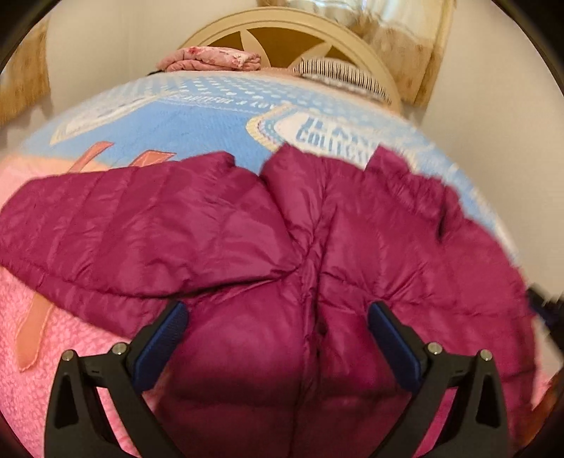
Q: Which one's further back, the striped garment seen at (338,72) or the folded pink floral cloth seen at (211,59)?
A: striped garment
Q: Which is closer to the camera if you compare pixel (217,305) and the magenta quilted puffer jacket seen at (282,246)?
A: pixel (217,305)
Q: How far is pixel (169,332) from where the picture was taken, in centimetres? Just the number.
A: 8.0
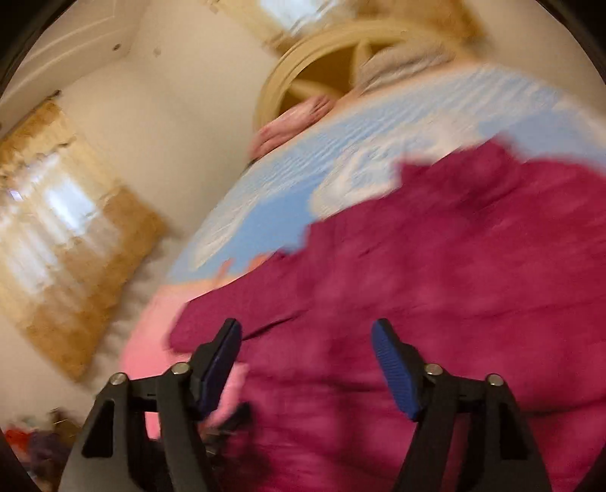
Q: Which one's further back, the jacket seen at (436,272) or pixel (156,136)?
A: pixel (156,136)
Q: Which is closer to the camera if you compare pixel (135,182) and pixel (278,422)?
A: pixel (278,422)
Q: How far is pixel (291,407) from where the picture was taken, in centimetres? Just the number.
A: 16.0
